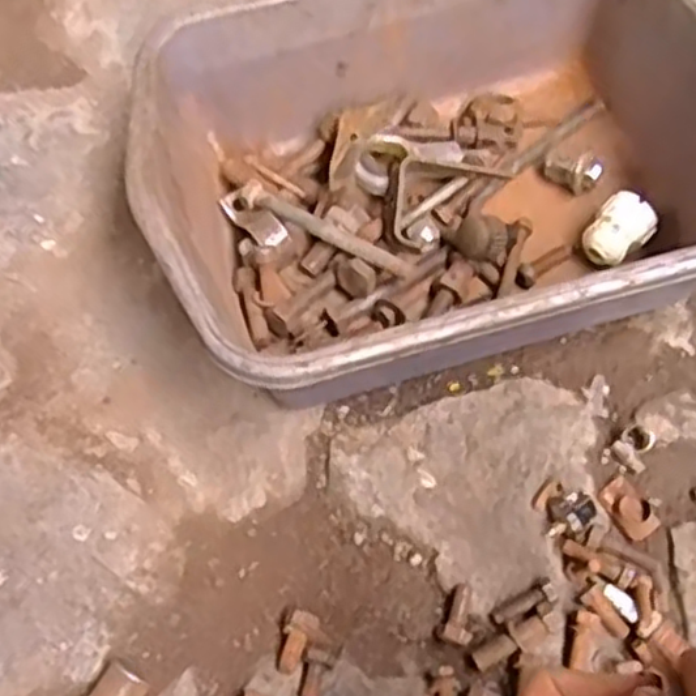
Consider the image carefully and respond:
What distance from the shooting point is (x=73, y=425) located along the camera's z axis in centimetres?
58.1

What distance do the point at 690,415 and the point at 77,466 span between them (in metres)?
0.380

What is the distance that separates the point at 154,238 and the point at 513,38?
0.978ft

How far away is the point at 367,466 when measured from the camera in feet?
1.790

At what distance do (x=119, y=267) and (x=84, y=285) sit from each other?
27 millimetres

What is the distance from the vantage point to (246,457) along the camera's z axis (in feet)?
1.850

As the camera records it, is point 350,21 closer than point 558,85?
Yes

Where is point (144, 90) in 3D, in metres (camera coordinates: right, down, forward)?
(-0.118, -0.149, 0.544)

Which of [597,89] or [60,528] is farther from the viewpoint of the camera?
[597,89]

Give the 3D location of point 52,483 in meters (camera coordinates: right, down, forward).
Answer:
(-0.178, 0.083, 0.556)

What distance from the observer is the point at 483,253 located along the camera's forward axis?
56.9 cm

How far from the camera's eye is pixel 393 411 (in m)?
0.573

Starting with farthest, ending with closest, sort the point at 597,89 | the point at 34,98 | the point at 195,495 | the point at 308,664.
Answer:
the point at 34,98, the point at 597,89, the point at 195,495, the point at 308,664

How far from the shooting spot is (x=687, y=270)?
467 millimetres

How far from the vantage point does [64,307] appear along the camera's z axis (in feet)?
2.042

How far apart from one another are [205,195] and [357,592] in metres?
0.268

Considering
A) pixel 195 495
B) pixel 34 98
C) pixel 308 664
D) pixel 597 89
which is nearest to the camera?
pixel 308 664

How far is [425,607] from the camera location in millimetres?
514

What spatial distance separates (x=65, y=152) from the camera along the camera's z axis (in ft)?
2.250

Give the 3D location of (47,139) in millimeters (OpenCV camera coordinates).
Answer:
(-221, -153, 691)

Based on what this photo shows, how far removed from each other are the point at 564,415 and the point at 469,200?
6.34 inches

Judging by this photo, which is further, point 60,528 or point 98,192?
point 98,192

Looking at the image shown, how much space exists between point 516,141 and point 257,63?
0.603ft
